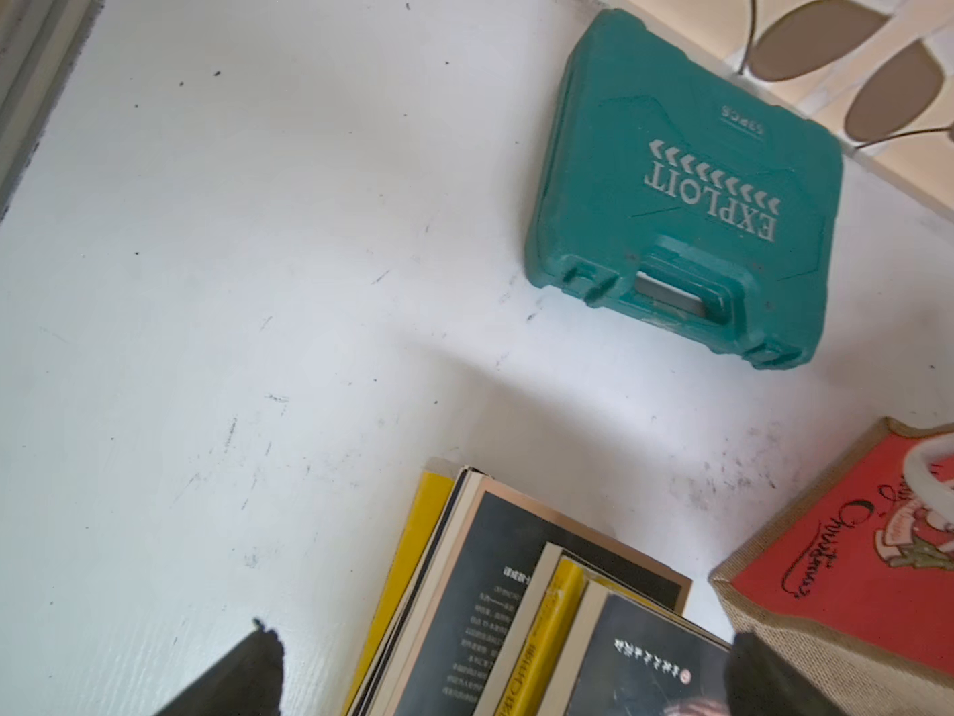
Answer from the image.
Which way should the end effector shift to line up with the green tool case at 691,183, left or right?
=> right
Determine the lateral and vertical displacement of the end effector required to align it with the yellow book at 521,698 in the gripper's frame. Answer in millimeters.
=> right by 8 / down by 106
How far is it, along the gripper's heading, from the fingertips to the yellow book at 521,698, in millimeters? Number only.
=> 56
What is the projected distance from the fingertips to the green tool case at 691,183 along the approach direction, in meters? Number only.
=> 0.299
